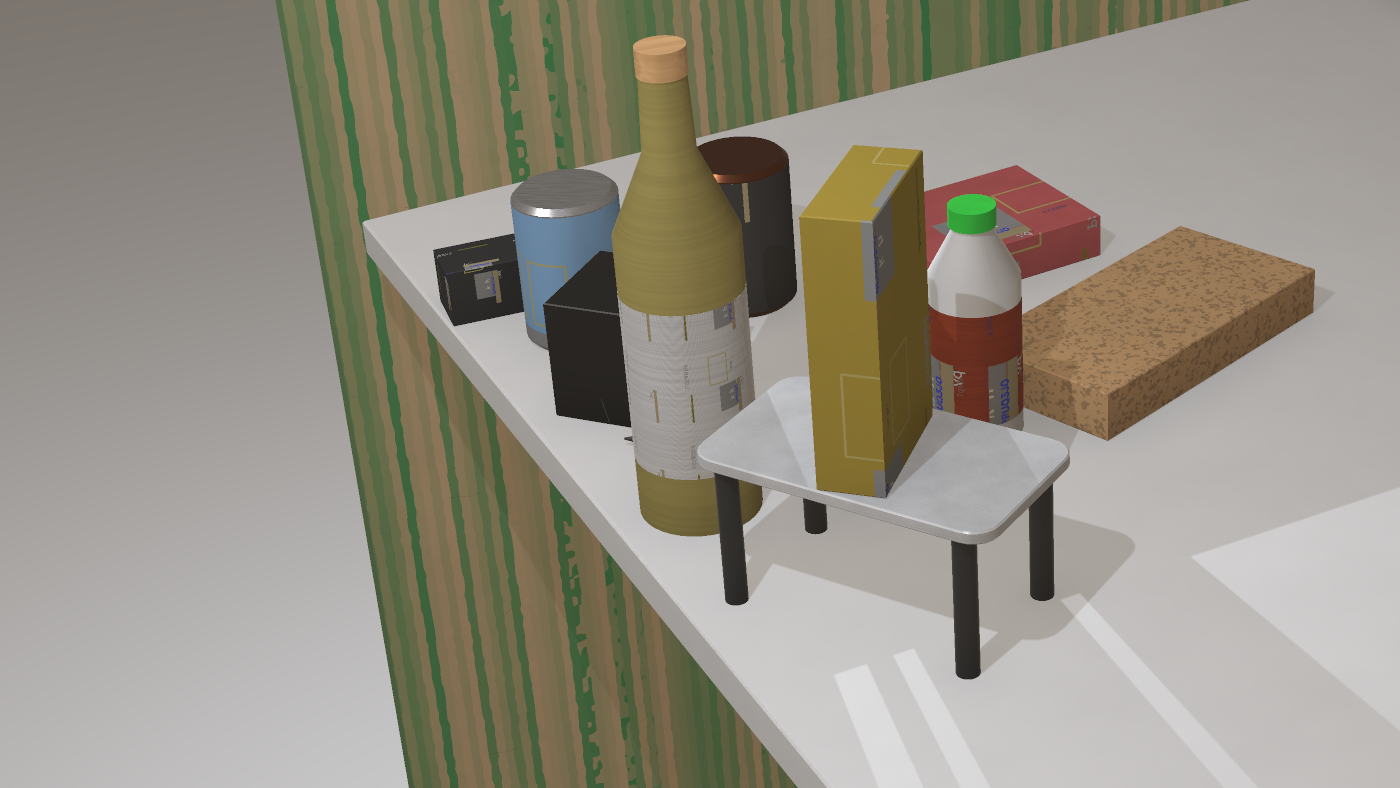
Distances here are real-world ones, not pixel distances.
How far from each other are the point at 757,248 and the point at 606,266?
0.126 meters

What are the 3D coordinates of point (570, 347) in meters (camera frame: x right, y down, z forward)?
(-0.084, -0.030, 1.613)

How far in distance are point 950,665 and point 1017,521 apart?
15.2 cm

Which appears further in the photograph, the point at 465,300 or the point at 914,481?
the point at 465,300

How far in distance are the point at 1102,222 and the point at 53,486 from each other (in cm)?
199.8

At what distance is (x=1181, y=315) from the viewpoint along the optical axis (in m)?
1.628

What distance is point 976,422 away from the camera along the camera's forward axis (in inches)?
55.11

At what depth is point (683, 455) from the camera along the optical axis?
147.5cm

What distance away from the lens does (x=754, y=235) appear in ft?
5.621

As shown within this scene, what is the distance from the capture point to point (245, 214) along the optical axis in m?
4.175

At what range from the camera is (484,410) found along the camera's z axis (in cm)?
219.1

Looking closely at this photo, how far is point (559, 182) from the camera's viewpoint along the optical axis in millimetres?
1706

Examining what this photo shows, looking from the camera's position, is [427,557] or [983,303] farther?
[427,557]

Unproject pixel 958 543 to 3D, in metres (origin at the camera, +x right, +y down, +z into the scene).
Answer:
(0.136, 0.079, 1.312)

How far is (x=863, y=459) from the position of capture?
4.358ft

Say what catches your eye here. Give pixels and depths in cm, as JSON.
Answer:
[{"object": "box", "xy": [1155, 328], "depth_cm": 161.5}]

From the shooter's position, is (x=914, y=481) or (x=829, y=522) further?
(x=829, y=522)

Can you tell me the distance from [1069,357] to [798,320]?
225 mm
